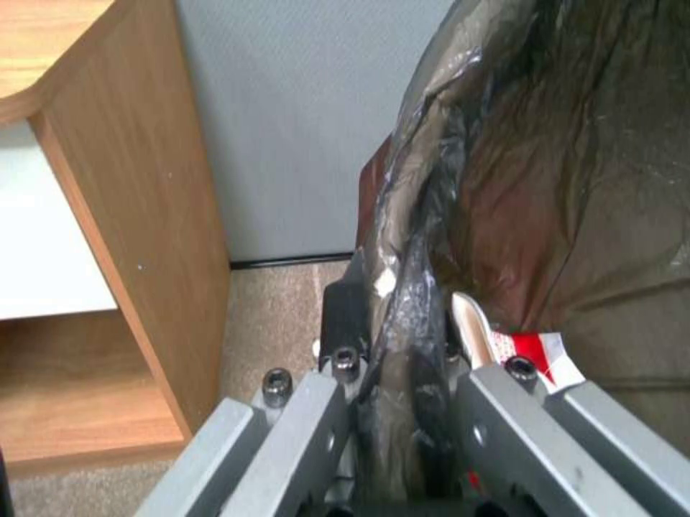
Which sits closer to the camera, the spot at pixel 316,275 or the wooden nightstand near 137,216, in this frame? the wooden nightstand near 137,216
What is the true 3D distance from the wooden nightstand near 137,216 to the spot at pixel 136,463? around 346mm
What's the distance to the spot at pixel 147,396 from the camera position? around 536mm
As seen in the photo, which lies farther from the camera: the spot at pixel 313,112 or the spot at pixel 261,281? the spot at pixel 261,281
